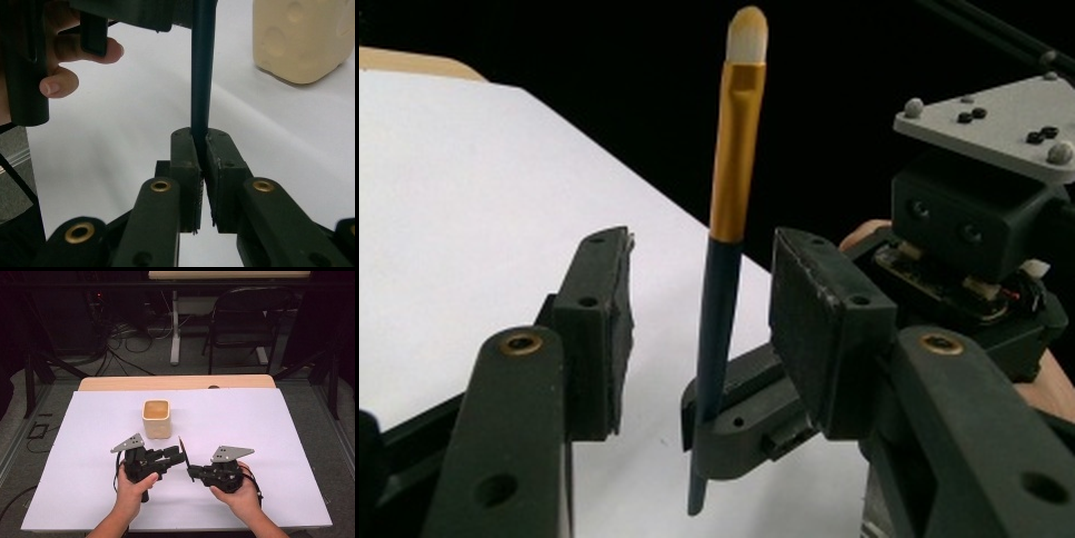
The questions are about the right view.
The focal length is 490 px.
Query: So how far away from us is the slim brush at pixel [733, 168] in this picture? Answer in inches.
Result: Somewhere near 3.7 in.
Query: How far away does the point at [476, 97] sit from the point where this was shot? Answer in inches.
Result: 17.9 in or so.
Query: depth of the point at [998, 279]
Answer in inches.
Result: About 6.3 in.
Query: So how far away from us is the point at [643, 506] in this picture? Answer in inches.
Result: Depth: 8.7 in.
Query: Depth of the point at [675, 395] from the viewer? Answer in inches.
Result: 11.5 in, roughly.
